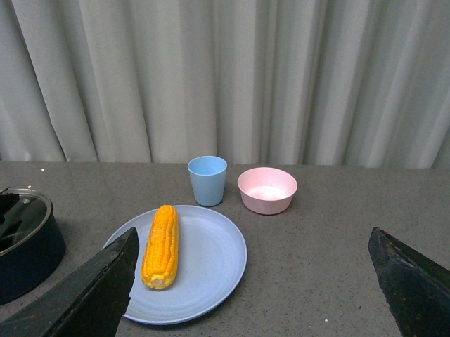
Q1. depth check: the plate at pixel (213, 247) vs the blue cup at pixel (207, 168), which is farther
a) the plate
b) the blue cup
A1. b

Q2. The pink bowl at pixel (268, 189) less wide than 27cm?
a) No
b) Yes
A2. b

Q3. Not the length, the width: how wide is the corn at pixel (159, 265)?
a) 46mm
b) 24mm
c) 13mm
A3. a

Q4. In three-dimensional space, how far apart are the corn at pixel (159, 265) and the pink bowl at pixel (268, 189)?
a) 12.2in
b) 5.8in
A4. a

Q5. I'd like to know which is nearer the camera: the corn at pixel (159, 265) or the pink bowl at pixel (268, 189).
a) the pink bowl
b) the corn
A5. b

